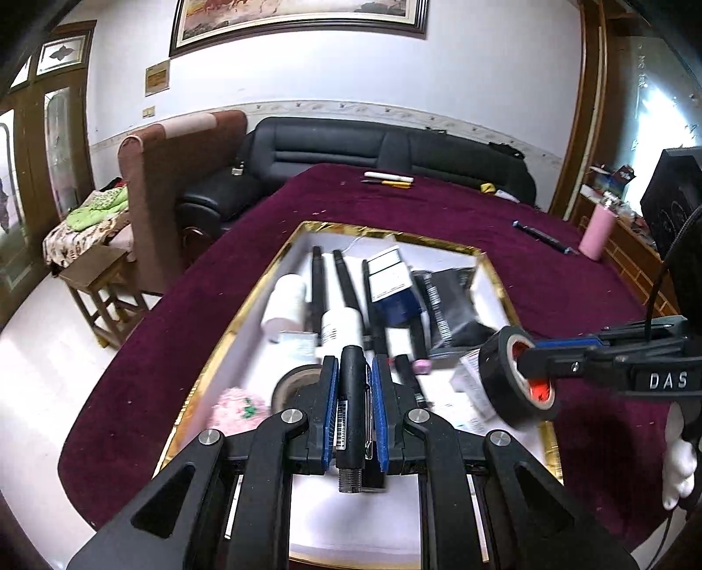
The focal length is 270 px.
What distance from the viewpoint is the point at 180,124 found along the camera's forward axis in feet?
2.867

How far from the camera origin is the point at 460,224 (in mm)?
460

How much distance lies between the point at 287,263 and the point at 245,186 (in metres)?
1.243

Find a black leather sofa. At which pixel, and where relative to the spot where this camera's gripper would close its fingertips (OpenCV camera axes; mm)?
[386, 148], offset (195, -857, 1190)

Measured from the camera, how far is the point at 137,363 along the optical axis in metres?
0.169

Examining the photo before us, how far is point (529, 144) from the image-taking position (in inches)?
52.04

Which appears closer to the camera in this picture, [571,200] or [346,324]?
[346,324]

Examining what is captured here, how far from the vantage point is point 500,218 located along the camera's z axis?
52.9 centimetres

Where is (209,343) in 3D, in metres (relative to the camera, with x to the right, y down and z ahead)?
(-0.117, 0.038, 0.198)

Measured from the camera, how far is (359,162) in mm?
1363

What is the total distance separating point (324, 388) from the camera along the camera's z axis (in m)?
0.093

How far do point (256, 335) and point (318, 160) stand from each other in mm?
1410

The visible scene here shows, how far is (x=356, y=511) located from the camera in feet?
0.391

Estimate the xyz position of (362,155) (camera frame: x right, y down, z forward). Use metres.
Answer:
(0.060, -0.790, 1.357)

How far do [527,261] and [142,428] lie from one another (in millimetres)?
538

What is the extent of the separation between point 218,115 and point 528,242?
1620mm

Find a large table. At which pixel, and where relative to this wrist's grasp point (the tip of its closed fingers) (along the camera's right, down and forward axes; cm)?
(548,262), offset (36.3, -9.9, 26.7)

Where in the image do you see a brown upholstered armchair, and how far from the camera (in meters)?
(175, 175), 0.972 meters

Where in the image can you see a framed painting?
(298, 17)

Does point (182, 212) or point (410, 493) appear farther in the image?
point (182, 212)

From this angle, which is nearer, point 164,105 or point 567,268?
point 567,268
